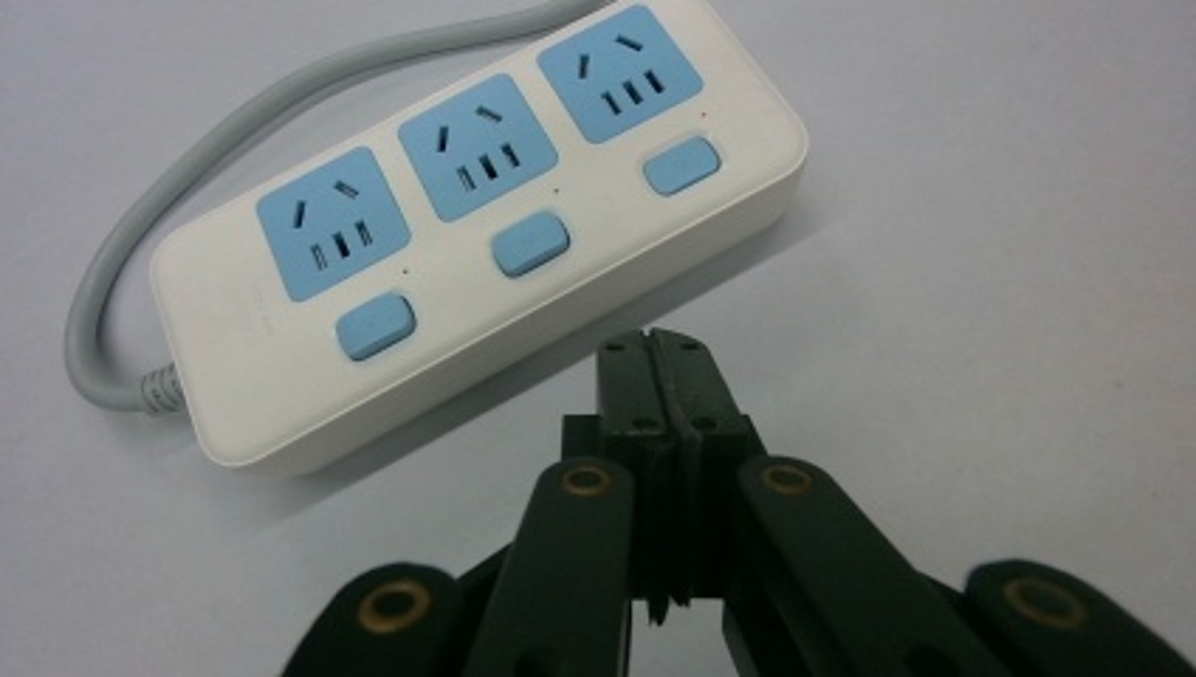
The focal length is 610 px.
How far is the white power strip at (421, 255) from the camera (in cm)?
15.3
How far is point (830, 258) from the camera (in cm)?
17.2
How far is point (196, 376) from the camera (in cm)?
14.9
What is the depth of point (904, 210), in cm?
17.4
